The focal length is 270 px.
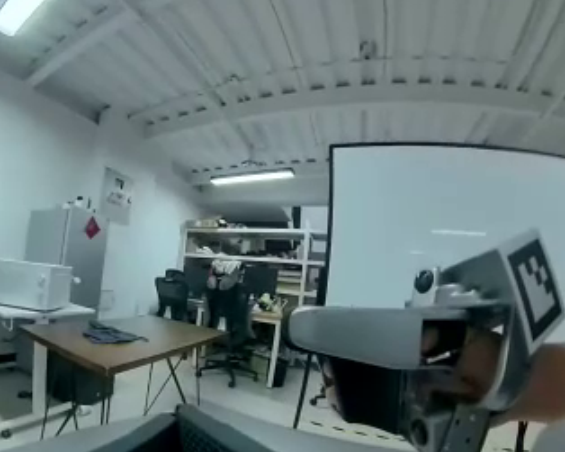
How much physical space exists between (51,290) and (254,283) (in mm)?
2649

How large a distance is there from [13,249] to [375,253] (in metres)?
2.537

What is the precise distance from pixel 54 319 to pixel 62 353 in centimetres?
55.6

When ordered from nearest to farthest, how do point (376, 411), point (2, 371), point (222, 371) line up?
point (376, 411) → point (2, 371) → point (222, 371)

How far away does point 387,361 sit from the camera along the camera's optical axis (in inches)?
5.04

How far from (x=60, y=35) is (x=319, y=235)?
3.689 m

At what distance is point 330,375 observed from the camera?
165 millimetres

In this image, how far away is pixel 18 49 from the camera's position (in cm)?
143.1

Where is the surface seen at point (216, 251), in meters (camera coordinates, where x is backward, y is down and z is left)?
(-4.576, 0.418, 1.096)

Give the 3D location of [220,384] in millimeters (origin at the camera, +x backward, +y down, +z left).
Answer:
(-2314, 1526, 512)

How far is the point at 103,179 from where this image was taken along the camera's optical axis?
2426mm

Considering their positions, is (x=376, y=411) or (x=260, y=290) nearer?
(x=376, y=411)

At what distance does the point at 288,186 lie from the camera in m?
4.703

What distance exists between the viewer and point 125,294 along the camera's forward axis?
2.676 metres

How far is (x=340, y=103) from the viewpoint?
2.558 metres

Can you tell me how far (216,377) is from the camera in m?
2.482

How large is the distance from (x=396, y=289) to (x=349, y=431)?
1.459 metres

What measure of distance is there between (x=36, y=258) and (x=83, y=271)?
423 mm

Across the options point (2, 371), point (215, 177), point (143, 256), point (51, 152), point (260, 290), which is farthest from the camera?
point (215, 177)

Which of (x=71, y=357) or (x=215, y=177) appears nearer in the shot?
(x=71, y=357)

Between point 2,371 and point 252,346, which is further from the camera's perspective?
point 252,346

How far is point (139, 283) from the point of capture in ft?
9.722

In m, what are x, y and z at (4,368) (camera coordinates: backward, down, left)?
(-1.201, 1.120, 2.161)
